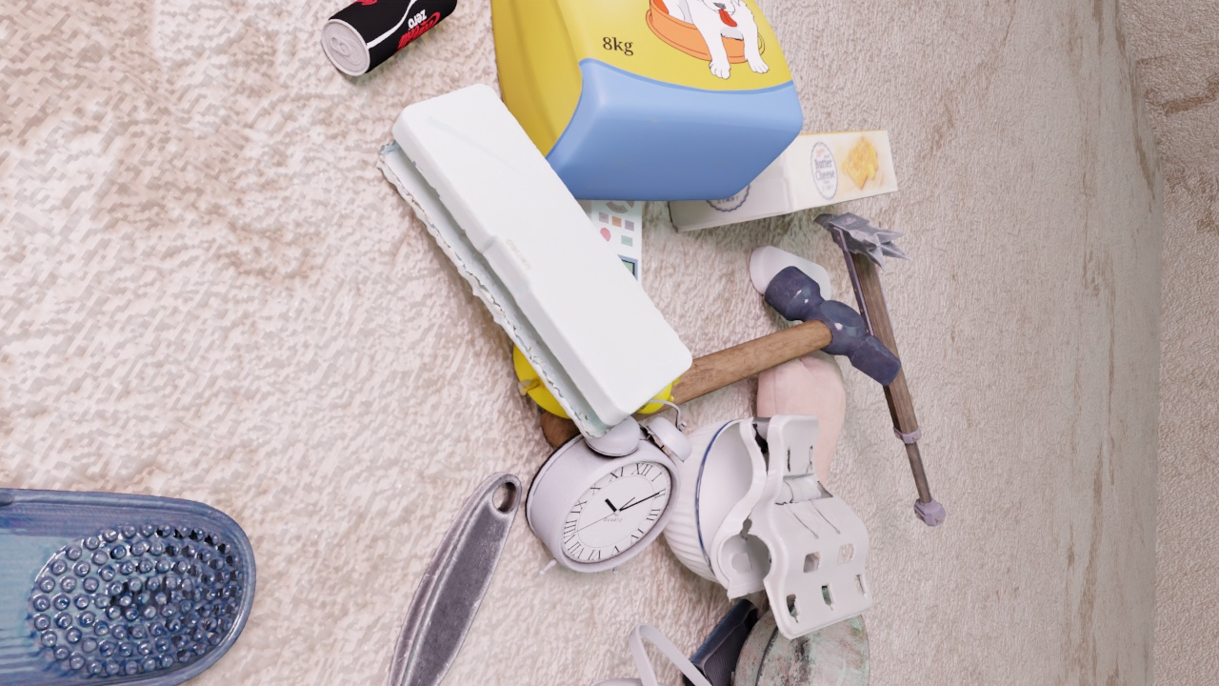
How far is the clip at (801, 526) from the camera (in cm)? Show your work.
Edge pixels: (791, 416), (791, 639)
True size across the line of sight ~ 15.5 cm
Size in the image = 639 - 416 = 223 px
Focal length ~ 870 px
Distance = focal length * true size / size in the image = 870 * 15.5 / 223 = 60.5 cm
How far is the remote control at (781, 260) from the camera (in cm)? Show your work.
Edge pixels: (748, 268), (828, 275)
True size across the line of sight ~ 7.4 cm
Size in the image = sqrt((828 - 748)**2 + (275 - 268)**2) = 80 px
Distance = focal length * true size / size in the image = 870 * 7.4 / 80 = 80.5 cm
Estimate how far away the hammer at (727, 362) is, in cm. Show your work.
Edge pixels: (541, 425), (898, 357)
True size across the line of sight ~ 26.6 cm
Size in the image = sqrt((898 - 541)**2 + (425 - 357)**2) = 363 px
Distance = focal length * true size / size in the image = 870 * 26.6 / 363 = 63.8 cm
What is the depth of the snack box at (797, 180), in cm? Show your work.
Edge pixels: (668, 203), (892, 157)
True size across the line of sight ~ 18.9 cm
Size in the image = sqrt((892 - 668)**2 + (203 - 157)**2) = 229 px
Distance = focal length * true size / size in the image = 870 * 18.9 / 229 = 71.8 cm
